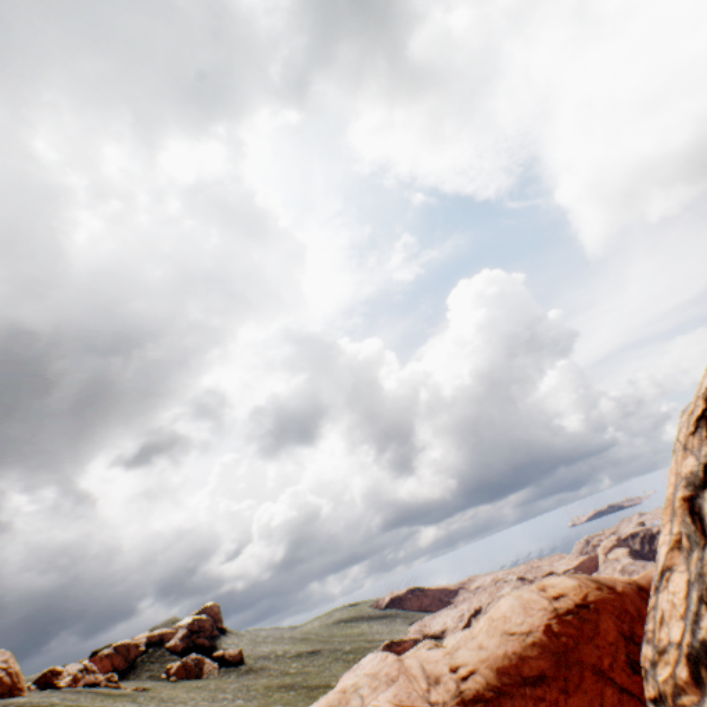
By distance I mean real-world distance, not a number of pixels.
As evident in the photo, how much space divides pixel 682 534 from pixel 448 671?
12.0 m

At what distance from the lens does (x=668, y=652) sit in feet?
40.2

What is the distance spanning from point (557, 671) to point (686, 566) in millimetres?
7838

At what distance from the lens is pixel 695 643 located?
440 inches

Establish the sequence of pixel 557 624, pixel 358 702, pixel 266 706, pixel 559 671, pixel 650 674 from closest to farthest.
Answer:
pixel 650 674 → pixel 559 671 → pixel 557 624 → pixel 358 702 → pixel 266 706

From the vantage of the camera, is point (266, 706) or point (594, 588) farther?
point (266, 706)

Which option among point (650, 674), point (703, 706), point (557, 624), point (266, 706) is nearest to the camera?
point (703, 706)

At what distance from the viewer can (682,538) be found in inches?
494

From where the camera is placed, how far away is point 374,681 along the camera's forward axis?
20.6 metres

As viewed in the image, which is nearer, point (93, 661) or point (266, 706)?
point (266, 706)

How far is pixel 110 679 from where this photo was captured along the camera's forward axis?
238 ft

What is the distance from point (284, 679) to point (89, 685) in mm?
28939

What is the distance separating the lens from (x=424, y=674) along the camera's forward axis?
2024 centimetres

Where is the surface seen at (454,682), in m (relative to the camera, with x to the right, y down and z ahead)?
(4.23, 13.09, 18.70)

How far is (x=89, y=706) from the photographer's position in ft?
197

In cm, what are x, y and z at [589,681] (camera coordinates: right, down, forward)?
(898, 1211, 1690)

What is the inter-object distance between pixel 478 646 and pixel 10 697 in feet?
232

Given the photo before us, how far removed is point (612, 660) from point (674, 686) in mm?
6344

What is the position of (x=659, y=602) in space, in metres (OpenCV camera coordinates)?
(9.28, 7.37, 13.20)

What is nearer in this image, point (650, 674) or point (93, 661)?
point (650, 674)

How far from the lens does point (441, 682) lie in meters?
19.3

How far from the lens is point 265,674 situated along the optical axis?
84.3m

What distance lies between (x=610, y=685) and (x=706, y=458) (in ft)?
34.4
